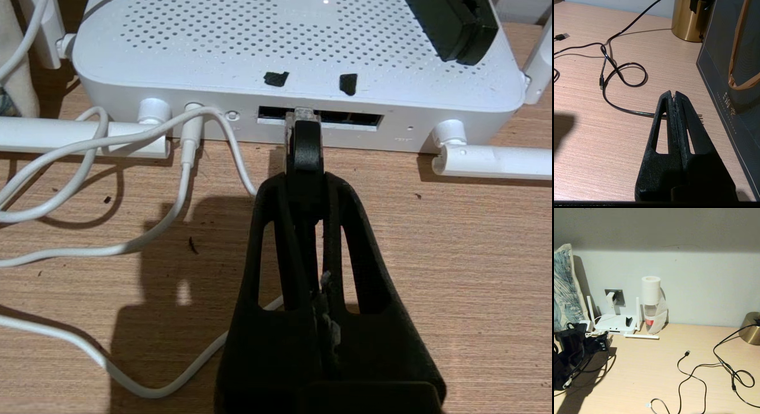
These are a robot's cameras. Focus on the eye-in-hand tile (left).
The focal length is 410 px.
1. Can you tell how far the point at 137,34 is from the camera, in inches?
Estimated at 6.9 in.
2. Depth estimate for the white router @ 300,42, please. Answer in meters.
Its depth is about 0.182 m.
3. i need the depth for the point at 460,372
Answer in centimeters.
It's about 15.6 cm away.
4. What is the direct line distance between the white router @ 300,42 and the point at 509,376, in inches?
Somewhere around 6.3 in.
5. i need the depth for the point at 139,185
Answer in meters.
About 0.181 m.
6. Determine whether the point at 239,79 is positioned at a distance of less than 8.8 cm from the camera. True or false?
False
